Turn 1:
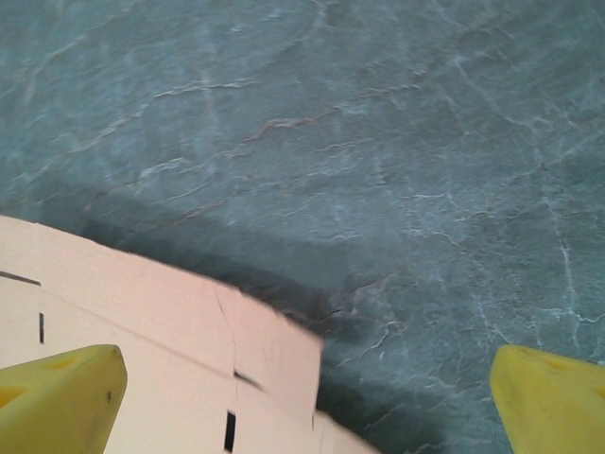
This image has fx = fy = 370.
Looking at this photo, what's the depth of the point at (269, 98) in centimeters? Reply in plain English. The distance from the camera to the point at (269, 98) is 17.5 centimetres.
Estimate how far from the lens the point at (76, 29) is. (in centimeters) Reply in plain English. The range from the camera to the point at (76, 29) is 24.3 centimetres.
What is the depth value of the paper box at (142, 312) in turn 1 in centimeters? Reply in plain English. The paper box at (142, 312) in turn 1 has a depth from the camera of 18.0 centimetres.
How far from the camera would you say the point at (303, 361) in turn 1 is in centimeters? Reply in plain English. As far as I can tell, the point at (303, 361) in turn 1 is 14.2 centimetres from the camera.
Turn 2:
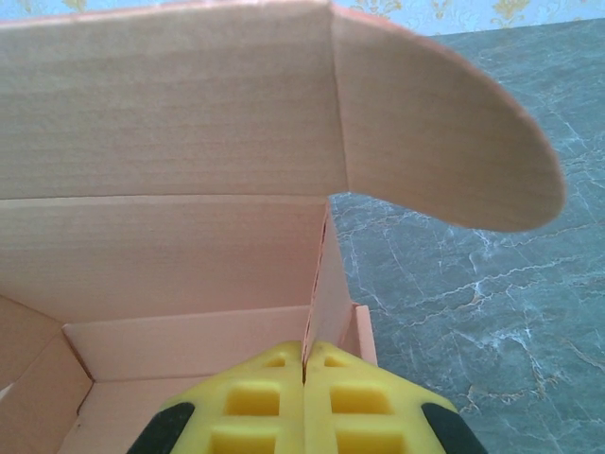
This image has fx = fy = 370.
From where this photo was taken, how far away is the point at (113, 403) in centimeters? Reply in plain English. In this image, the depth of the point at (113, 403) is roughly 17.5 centimetres.
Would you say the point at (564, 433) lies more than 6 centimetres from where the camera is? Yes
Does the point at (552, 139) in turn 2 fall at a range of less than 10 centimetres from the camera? No
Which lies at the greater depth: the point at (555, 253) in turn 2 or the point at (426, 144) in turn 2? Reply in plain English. Of the point at (555, 253) in turn 2 and the point at (426, 144) in turn 2, the camera is farther from the point at (555, 253) in turn 2.
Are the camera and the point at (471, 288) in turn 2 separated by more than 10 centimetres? Yes
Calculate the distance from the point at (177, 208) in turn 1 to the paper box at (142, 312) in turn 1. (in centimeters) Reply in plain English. The estimated distance from the paper box at (142, 312) in turn 1 to the point at (177, 208) in turn 1 is 5.6 centimetres.
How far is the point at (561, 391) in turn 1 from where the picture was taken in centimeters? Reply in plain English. The scene depth at the point at (561, 391) in turn 1 is 6.9 centimetres.
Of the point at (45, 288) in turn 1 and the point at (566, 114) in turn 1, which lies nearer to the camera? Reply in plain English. Looking at the point at (45, 288) in turn 1 and the point at (566, 114) in turn 1, what sits nearer the lens is the point at (566, 114) in turn 1.
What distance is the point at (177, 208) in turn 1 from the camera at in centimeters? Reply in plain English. As far as I can tell, the point at (177, 208) in turn 1 is 19.8 centimetres from the camera.
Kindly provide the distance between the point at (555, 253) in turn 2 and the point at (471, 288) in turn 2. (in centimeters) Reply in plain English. The direct distance between the point at (555, 253) in turn 2 and the point at (471, 288) in turn 2 works out to 5.5 centimetres.
